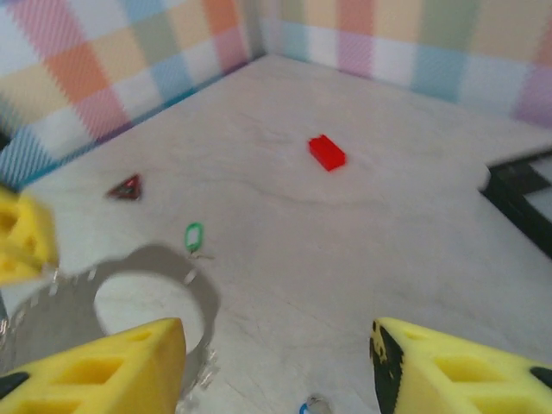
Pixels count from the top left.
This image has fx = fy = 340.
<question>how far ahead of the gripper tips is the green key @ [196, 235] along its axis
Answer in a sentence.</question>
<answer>I'd say 32.6cm.</answer>
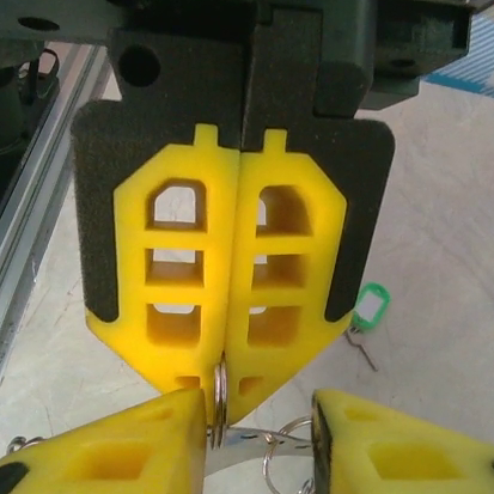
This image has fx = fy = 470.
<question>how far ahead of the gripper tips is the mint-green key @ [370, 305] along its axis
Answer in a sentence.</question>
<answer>I'd say 22.4cm.</answer>
